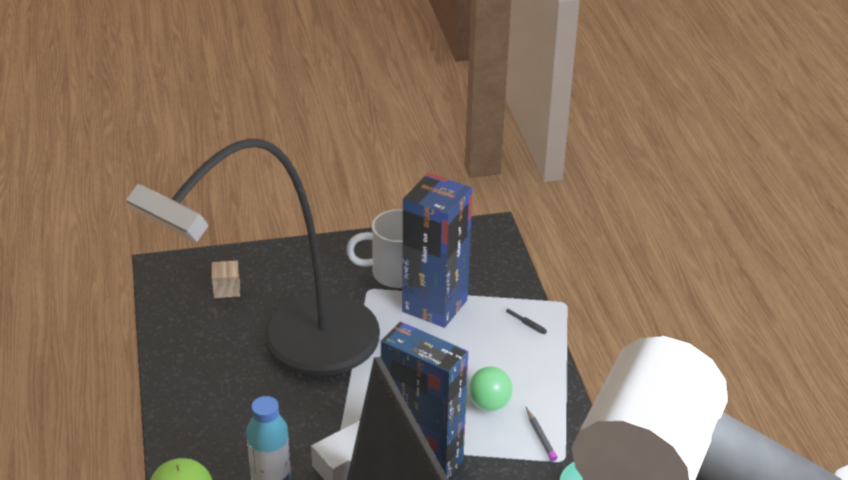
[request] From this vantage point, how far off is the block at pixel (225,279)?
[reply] 6.2 feet.
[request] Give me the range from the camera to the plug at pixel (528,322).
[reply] 6.1 feet.
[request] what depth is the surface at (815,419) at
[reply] 9.6 feet.
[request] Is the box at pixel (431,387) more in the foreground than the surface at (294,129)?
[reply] Yes.
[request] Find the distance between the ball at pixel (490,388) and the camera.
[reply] 5.6 feet.
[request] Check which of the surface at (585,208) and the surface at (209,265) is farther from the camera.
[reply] The surface at (585,208).
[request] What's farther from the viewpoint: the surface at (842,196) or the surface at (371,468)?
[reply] The surface at (842,196).
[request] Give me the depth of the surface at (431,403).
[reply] 5.2 feet.
